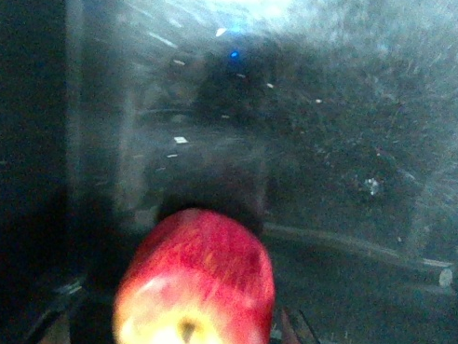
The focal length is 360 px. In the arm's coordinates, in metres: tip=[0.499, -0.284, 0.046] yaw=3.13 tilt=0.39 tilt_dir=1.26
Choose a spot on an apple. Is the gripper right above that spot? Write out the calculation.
Apple: at (195, 300)
Spot straight below the gripper: (177, 317)
Offset right in the image ≈ 0.011 m
Offset up in the image ≈ 0.027 m
Image right, in the arm's axes = (cos(yaw), sin(yaw)) = (cos(3.13), sin(3.13)) = (-1.000, 0.012)
Image up, in the arm's axes = (-sin(yaw), cos(yaw)) = (-0.012, -1.000)
Move = offset right × image right + offset up × image up = 0.011 × (-1.000, 0.012) + 0.027 × (-0.012, -1.000) = (-0.011, -0.027) m
New position = tip + move = (0.499, -0.284) + (-0.011, -0.027) = (0.488, -0.311) m
Distance to move = √((-0.011)² + (-0.027)²) = 0.029 m
Lined up (within 0.02 m)? 0.029 ≥ 0.02, so no
